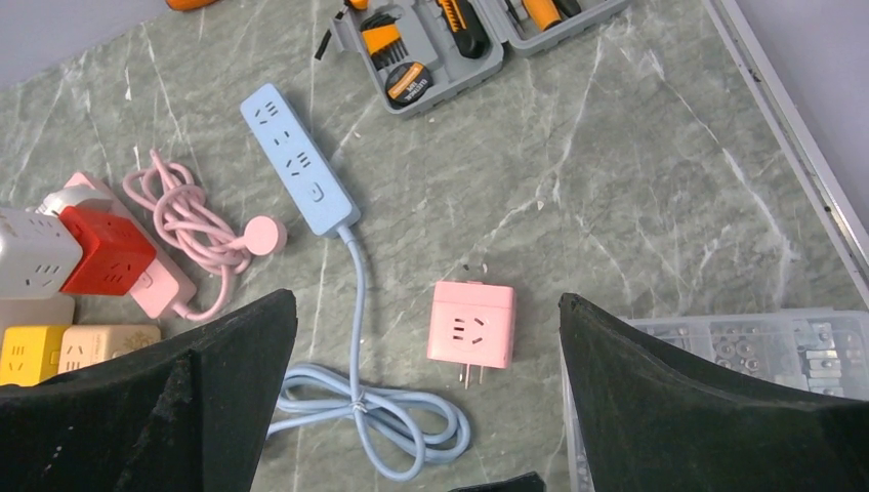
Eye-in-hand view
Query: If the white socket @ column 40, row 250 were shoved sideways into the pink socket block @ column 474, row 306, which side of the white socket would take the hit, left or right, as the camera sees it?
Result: Right
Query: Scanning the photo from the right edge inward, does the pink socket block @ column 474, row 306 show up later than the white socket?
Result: No
